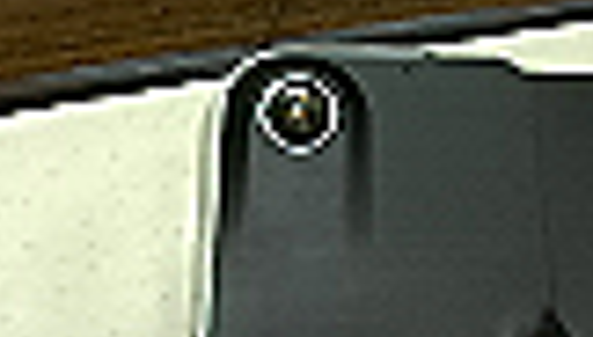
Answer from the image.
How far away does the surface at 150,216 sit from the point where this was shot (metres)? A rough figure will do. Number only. 0.71
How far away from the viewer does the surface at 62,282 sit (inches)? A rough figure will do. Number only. 27
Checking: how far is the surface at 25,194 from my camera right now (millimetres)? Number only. 711
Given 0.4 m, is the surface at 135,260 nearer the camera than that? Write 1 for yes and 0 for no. 0
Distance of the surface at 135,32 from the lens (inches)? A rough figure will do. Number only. 29
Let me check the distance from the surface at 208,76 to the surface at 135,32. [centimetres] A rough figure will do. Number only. 9
